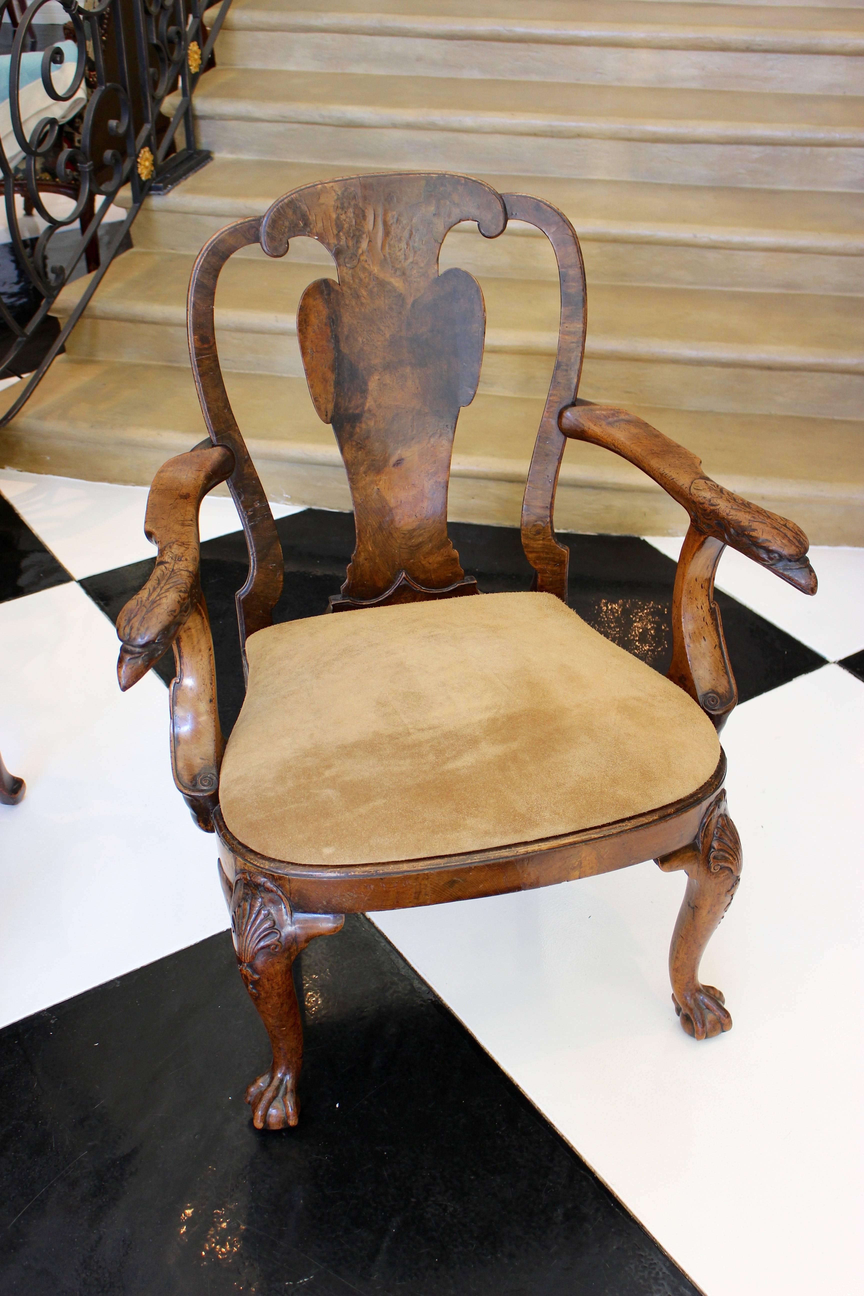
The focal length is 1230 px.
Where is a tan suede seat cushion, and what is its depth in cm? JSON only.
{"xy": [448, 734], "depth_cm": 136.6}
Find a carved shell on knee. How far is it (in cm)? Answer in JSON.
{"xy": [720, 840], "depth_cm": 139.9}
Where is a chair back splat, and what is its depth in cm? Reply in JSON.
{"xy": [391, 375], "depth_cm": 163.1}
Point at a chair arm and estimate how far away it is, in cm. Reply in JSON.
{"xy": [181, 625], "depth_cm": 126.1}
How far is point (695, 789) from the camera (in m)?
1.331
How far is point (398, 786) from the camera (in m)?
1.303
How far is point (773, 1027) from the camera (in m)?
1.611
